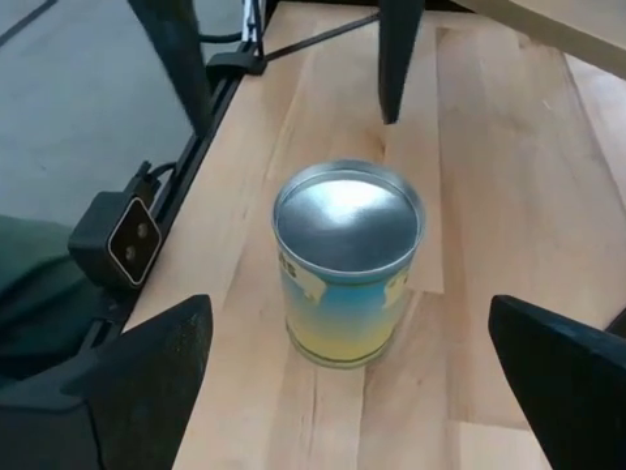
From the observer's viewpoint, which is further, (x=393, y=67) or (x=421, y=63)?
(x=421, y=63)

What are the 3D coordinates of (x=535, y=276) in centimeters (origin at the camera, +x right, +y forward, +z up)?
(14.9, 28.1, -2.8)

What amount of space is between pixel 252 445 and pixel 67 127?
184.2cm

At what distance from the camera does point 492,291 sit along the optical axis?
0.901 feet

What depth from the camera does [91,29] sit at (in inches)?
87.22

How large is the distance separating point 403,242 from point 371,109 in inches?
9.87

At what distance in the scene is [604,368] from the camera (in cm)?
7.0

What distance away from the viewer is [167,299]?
27.5cm

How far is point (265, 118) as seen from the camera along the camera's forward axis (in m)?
0.392

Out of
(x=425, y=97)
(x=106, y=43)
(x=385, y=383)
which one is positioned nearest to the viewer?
(x=385, y=383)

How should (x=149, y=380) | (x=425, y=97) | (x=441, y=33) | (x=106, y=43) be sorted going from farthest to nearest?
(x=106, y=43), (x=441, y=33), (x=425, y=97), (x=149, y=380)

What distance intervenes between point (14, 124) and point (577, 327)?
2113 mm

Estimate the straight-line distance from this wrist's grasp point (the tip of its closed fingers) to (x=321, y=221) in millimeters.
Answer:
82

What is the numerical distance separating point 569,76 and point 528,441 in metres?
0.375

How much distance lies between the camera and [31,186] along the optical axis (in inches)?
58.95

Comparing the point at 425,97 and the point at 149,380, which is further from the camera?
the point at 425,97

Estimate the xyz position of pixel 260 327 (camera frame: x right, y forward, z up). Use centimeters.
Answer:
(-3.3, 26.1, -5.7)

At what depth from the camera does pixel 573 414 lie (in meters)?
0.078

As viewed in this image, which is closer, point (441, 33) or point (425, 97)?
point (425, 97)

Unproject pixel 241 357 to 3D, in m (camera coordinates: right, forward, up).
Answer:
(-0.042, 0.249, -0.072)

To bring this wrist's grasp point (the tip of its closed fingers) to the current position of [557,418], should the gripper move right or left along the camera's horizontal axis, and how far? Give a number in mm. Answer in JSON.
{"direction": "right", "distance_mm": 36}

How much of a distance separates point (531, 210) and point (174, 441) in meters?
0.309

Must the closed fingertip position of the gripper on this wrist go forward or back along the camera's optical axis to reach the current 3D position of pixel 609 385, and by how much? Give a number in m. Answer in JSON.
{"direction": "back", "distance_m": 0.040}

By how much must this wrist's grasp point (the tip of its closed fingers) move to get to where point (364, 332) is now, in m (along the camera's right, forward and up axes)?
(0.014, 0.101, -0.029)

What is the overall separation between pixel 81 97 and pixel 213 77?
1.702m

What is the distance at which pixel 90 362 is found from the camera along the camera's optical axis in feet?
0.227

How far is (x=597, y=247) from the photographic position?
0.969 ft
